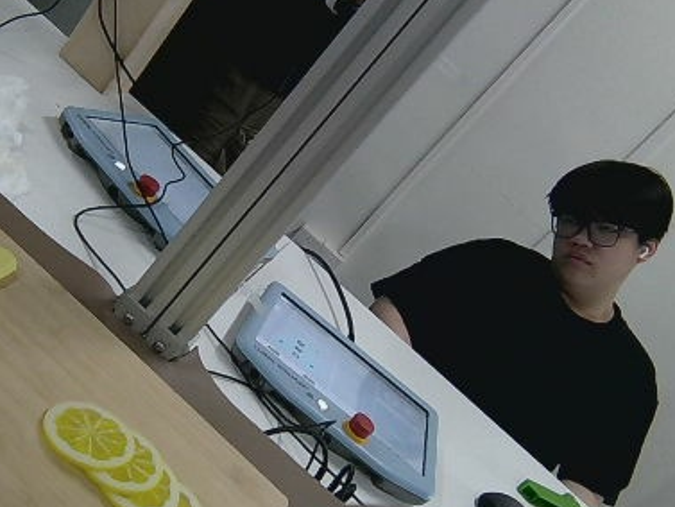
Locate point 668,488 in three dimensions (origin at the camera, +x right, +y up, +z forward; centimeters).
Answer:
(103.2, -73.4, 262.3)

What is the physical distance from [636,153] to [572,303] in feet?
3.208

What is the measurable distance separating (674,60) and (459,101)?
57.7 cm

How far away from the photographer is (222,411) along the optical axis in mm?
650

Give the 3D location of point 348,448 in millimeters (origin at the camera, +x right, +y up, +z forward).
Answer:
(12, -217, 916)

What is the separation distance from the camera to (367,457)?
926 millimetres

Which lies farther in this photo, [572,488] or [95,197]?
[572,488]

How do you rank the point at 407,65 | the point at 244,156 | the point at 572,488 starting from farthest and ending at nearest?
1. the point at 572,488
2. the point at 244,156
3. the point at 407,65

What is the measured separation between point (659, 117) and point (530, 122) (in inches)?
13.49

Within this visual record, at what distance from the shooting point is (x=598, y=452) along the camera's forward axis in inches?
60.62

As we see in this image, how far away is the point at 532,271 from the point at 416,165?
0.978 meters

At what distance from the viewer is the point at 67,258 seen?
2.165ft

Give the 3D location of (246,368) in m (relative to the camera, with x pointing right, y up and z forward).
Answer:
(-0.105, -0.132, 0.944)

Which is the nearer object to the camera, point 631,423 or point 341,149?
point 341,149

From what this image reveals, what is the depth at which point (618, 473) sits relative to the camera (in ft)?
5.143

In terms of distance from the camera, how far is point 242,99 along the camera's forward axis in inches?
63.65

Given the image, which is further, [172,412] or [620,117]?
[620,117]

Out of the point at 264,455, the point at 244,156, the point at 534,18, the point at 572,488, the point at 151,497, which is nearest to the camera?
the point at 151,497

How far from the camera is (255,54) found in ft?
5.175

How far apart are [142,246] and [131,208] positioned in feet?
0.186

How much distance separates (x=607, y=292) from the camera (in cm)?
157.7

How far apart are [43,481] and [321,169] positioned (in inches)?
10.95

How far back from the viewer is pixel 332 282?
4.377 ft
